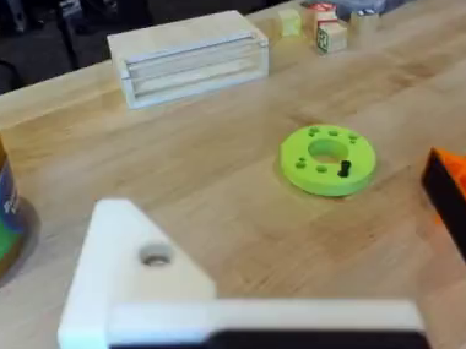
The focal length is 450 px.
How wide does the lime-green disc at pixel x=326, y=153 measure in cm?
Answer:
9
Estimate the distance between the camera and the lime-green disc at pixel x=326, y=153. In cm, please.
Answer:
45
